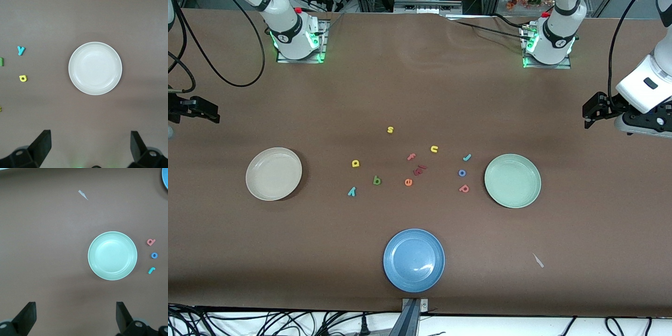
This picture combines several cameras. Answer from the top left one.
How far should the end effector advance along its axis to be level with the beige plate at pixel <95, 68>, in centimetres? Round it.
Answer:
Roughly 37cm.
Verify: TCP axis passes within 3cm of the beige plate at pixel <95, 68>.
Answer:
No.
